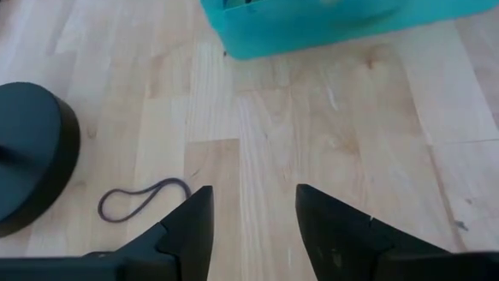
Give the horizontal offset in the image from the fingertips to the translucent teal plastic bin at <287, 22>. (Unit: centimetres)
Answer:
Right: 3.7 centimetres
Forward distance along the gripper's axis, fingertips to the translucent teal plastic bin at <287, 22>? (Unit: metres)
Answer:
0.143 metres
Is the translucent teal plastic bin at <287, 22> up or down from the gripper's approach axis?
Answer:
Up
